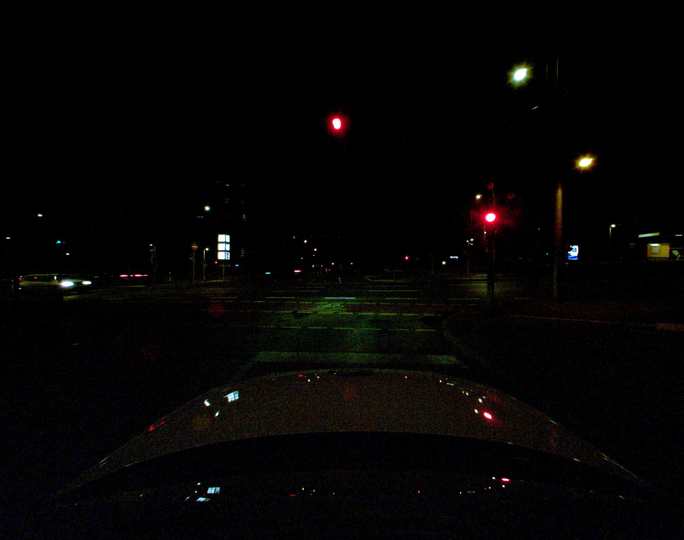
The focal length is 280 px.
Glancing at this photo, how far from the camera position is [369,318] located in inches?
324

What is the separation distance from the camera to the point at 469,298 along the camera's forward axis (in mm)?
13031

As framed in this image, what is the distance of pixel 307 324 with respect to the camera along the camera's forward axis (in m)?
7.60

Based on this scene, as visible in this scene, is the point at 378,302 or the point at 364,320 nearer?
the point at 364,320

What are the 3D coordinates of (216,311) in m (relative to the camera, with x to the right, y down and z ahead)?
(-4.39, 1.43, 9.78)

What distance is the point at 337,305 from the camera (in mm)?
11006

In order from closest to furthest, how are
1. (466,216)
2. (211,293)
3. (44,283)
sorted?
(211,293)
(44,283)
(466,216)

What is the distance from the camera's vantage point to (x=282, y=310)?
9552mm

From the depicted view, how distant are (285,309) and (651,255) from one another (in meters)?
43.4

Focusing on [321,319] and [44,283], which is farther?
[44,283]

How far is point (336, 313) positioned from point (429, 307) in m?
3.72

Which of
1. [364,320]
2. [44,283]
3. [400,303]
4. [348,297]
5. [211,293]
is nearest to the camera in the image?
[364,320]

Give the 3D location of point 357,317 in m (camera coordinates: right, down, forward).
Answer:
(0.46, 1.41, 8.26)

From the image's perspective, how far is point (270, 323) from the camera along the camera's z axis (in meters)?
7.54

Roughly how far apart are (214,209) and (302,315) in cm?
5961

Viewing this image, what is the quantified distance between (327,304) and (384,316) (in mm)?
3223

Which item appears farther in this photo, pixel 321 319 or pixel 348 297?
pixel 348 297

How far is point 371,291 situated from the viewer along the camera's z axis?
16.7m

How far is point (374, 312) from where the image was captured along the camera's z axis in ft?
30.6

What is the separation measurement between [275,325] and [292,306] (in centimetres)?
330

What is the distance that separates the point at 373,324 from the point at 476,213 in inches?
1894

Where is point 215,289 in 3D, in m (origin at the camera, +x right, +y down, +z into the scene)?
(-9.55, 1.46, 21.07)

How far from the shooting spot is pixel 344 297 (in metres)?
13.8
